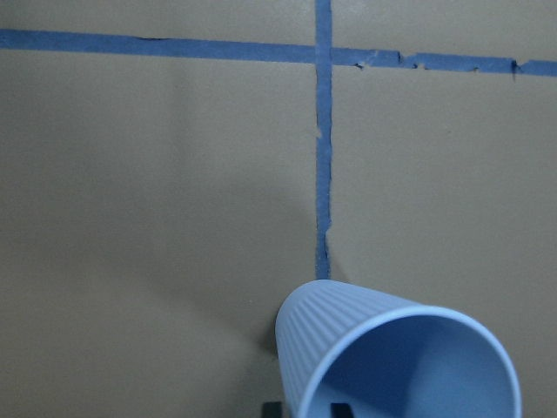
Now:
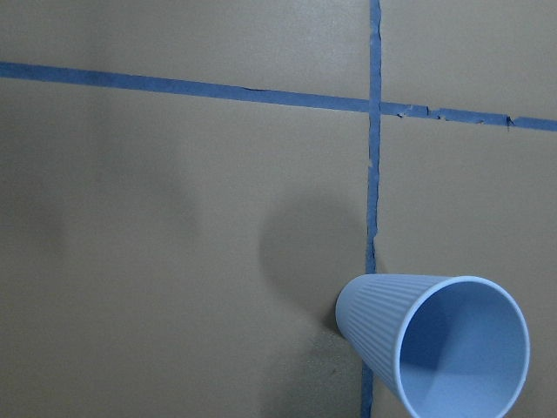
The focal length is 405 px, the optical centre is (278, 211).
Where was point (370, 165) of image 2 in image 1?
[318, 136]
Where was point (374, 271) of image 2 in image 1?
[328, 275]
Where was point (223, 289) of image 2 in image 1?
[120, 307]
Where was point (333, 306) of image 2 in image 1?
[272, 323]
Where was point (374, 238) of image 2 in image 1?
[327, 232]
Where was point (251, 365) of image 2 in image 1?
[164, 401]
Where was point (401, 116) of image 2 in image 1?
[361, 66]
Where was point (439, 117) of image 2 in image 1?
[415, 66]
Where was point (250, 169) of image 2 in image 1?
[149, 148]
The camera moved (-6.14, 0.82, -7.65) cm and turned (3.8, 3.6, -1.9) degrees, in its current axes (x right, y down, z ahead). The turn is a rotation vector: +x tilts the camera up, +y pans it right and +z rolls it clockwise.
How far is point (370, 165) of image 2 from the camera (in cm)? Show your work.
Same point in image 1: (318, 136)
Lens distortion: small
With the camera's turn undone = (318, 136) rotated by (-3.8, -3.6, 1.9) degrees = (294, 165)
Shift in x = 294 - 370 = -76 px
Pixels from centre = 294 - 278 = 16 px
Depth = (focal length * move right - pixels from centre * move ahead) / shift = (405 * (-6.14) - 16 * (-7.65)) / (-76) = (-2486.7 - (-122.4)) / (-76) = -2364.3 / (-76) = 31.1 cm
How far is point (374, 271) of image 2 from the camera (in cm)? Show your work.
Same point in image 1: (328, 275)
Lens distortion: small
With the camera's turn undone = (328, 275) rotated by (-3.8, -3.6, 1.9) degrees = (300, 304)
Shift in x = 300 - 374 = -74 px
Pixels from centre = 300 - 278 = 22 px
Depth = (focal length * move right - pixels from centre * move ahead) / shift = (405 * (-6.14) - 22 * (-7.65)) / (-74) = (-2486.7 - (-168.3)) / (-74) = -2318.4 / (-74) = 31.3 cm
